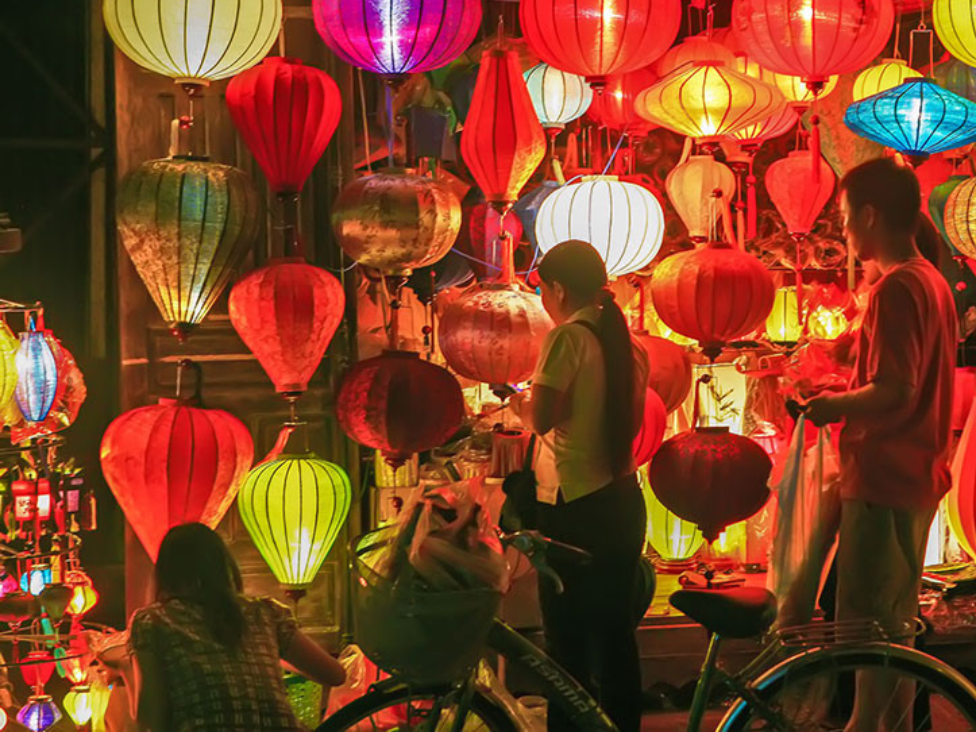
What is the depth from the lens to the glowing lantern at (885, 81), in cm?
696.1
